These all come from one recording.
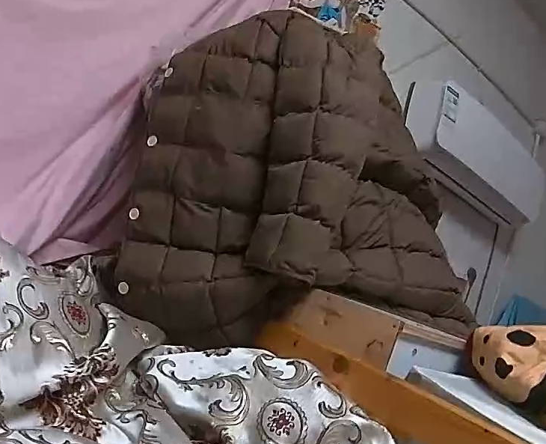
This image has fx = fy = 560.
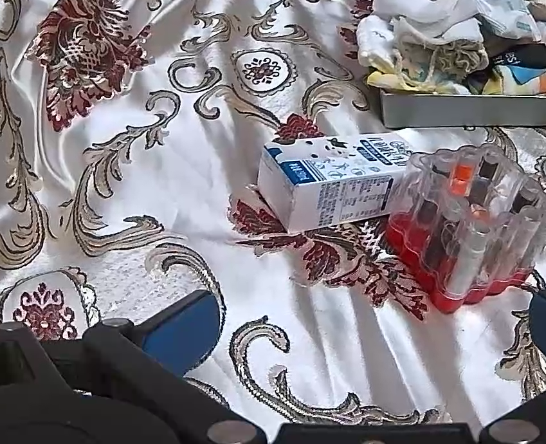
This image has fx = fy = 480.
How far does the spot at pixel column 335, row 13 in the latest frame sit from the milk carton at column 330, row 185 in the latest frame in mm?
365 mm or so.

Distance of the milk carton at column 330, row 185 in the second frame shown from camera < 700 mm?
yes

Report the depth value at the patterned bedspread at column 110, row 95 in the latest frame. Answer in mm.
386 mm or so.

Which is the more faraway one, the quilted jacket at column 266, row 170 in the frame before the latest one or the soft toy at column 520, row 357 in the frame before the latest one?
My answer is the quilted jacket.

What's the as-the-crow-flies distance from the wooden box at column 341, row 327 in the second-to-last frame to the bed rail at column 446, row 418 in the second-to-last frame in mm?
Straight line: 250 mm.

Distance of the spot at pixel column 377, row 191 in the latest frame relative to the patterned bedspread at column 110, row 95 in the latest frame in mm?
~237 mm

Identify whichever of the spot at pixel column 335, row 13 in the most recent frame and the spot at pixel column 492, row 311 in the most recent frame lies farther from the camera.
The spot at pixel column 335, row 13 in the most recent frame is further.

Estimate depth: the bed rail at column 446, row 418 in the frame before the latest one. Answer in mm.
Maybe 631 mm.

